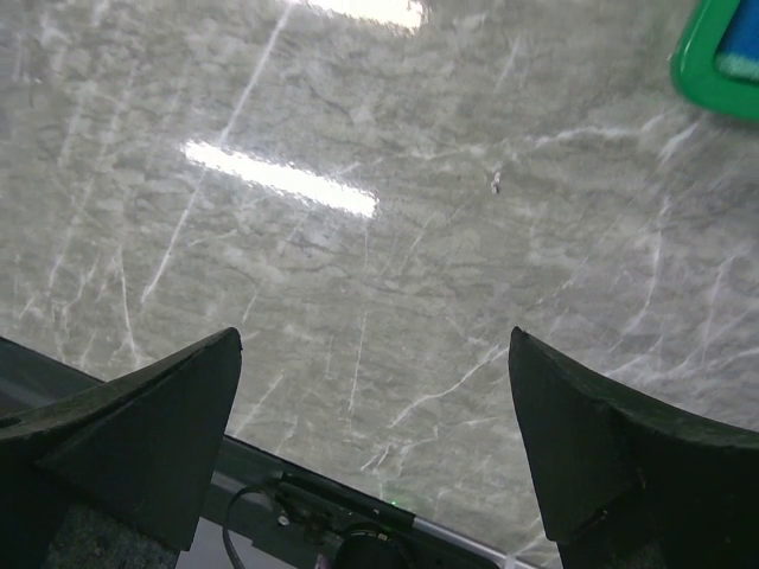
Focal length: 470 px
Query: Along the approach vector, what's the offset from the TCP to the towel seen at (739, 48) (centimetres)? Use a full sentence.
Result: In the pointing direction, the distance still to close between the jaws and the towel seen at (739, 48) is 9.7 centimeters.
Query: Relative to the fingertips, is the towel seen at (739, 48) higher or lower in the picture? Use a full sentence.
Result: In the picture, the towel seen at (739, 48) appears higher than the fingertips.
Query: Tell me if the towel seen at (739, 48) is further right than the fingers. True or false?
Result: True
